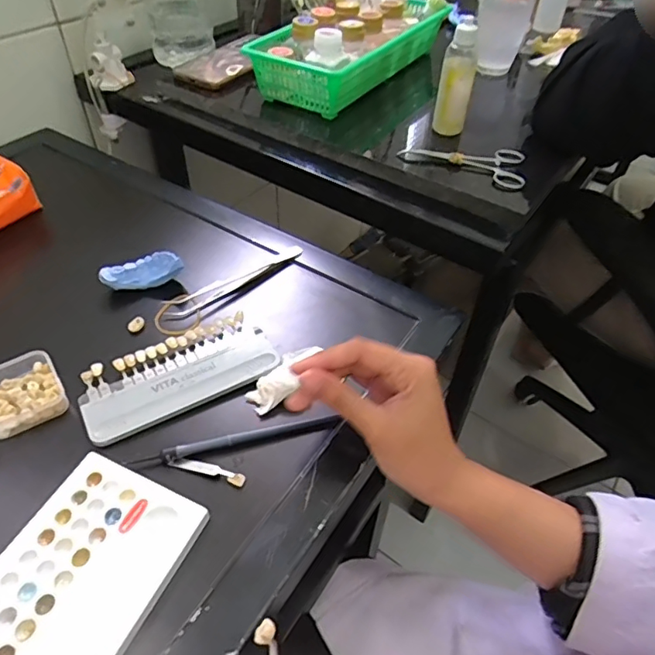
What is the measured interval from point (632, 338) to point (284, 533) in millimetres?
575

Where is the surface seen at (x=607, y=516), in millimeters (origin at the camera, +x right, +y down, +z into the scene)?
(182, 123, 340)

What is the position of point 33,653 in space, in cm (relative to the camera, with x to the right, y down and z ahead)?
(-15.4, 17.1, 27.2)

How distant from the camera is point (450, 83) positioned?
510 millimetres

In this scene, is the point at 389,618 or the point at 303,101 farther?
the point at 303,101

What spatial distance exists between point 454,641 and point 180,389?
0.902ft

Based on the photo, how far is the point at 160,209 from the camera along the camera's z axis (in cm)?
56.2

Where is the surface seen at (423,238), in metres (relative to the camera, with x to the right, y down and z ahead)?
(0.091, -0.084, 0.492)

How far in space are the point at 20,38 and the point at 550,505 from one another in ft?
2.50

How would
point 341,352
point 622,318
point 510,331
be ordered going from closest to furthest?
point 341,352, point 622,318, point 510,331

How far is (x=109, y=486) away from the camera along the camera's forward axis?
1.092 ft

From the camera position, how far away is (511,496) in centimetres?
33.5

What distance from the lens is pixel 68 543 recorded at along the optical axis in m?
0.31

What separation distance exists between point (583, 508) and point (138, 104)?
2.004 feet

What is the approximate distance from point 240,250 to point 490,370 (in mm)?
1001

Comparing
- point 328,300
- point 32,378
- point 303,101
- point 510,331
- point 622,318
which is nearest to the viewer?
point 32,378

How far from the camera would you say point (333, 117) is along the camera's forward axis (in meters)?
0.56

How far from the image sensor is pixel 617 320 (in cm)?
71.4

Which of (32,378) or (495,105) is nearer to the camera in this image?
(32,378)

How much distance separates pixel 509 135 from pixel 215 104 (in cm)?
39.3

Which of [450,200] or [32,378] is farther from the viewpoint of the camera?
[450,200]

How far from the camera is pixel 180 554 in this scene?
31.2 centimetres

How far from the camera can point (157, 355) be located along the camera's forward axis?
1.352ft
